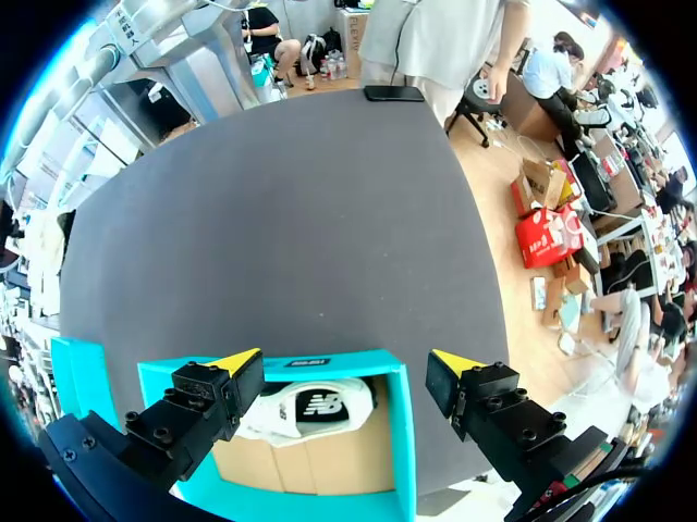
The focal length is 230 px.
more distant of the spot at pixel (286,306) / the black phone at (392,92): The black phone at (392,92)
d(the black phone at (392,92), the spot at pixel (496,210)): 1127 millimeters
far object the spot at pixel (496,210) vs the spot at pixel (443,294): The spot at pixel (496,210)
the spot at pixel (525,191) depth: 1066 millimeters
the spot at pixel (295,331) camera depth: 357 millimeters
